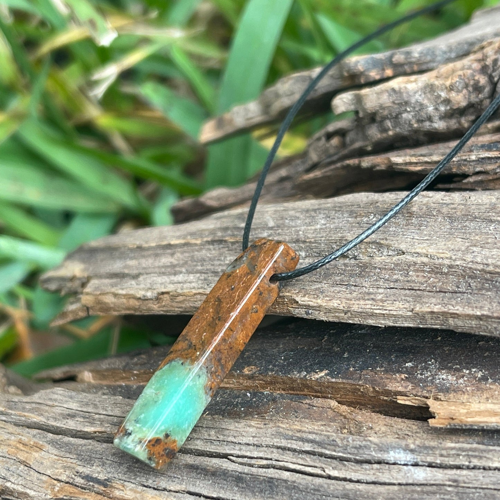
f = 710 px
(1) How far does the chrysoprase slab pendant seen at (204, 354) lie from the point of view of this shot?
Solution: 11.5 cm.
(2) What's the depth to pixel (395, 270)?
Solution: 11.5 cm.
(3) please estimate depth for pixel (317, 396)
Solution: 11.8 cm.
